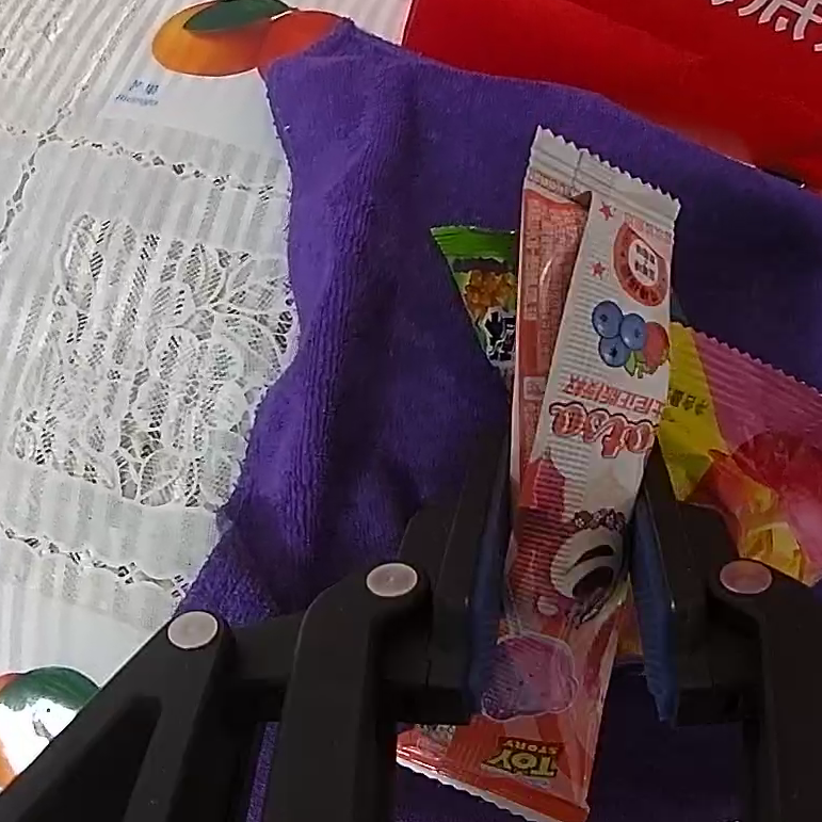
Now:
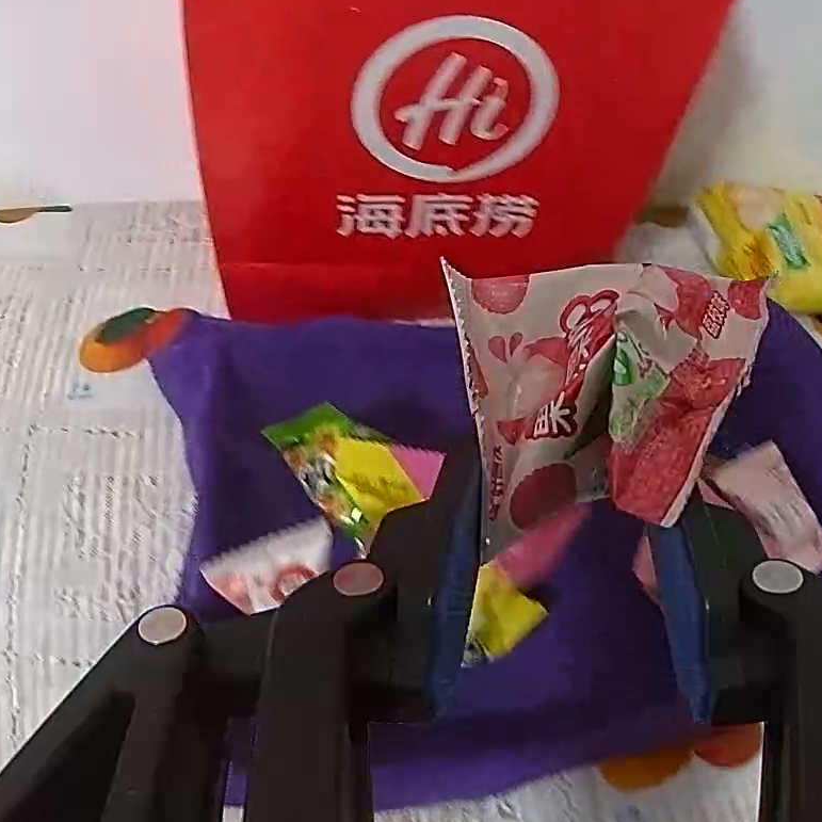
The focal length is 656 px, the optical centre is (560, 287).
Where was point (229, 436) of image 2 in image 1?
[377, 224]
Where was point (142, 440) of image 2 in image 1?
[219, 190]
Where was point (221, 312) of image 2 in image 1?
[389, 34]
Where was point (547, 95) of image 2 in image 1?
out of view
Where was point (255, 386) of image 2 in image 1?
[437, 160]
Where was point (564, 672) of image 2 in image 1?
hidden
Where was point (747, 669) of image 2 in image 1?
on the gripper
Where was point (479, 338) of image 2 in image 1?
moved
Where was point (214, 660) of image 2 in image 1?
on the gripper
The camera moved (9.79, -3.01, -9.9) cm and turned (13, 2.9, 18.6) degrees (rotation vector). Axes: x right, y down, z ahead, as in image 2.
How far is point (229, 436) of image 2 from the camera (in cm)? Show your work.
Match in image 1: (377, 224)
Lens distortion: too large to triangulate
Depth by eye ≈ 26.3 cm
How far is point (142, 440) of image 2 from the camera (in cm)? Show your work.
Match in image 1: (219, 190)
Lens distortion: too large to triangulate
Depth by eye ≈ 27.5 cm
